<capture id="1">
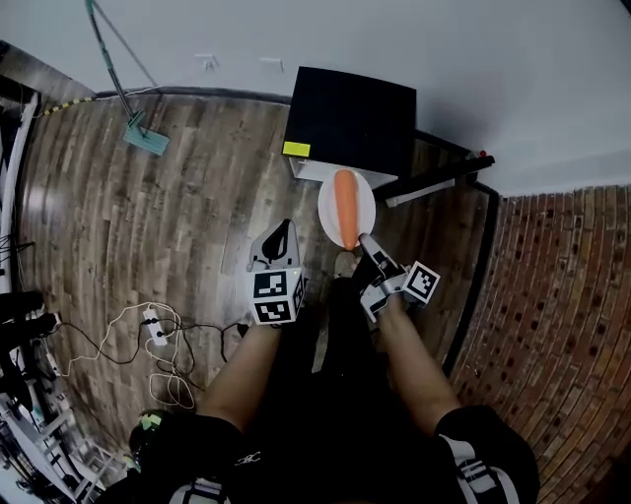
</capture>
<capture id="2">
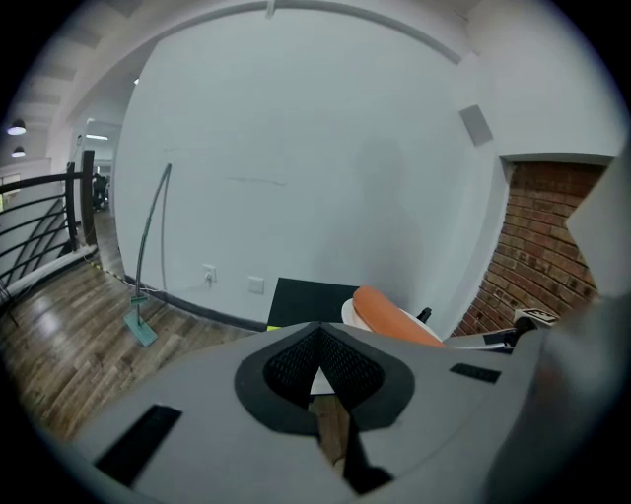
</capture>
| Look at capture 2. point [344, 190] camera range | 61 centimetres |
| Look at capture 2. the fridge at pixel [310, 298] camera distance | 57 centimetres |
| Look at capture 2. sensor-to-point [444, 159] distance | 56 centimetres |
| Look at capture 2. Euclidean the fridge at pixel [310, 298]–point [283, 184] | 49 centimetres |
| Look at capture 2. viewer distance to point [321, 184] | 60 centimetres |
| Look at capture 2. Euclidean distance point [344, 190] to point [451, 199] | 61 centimetres |
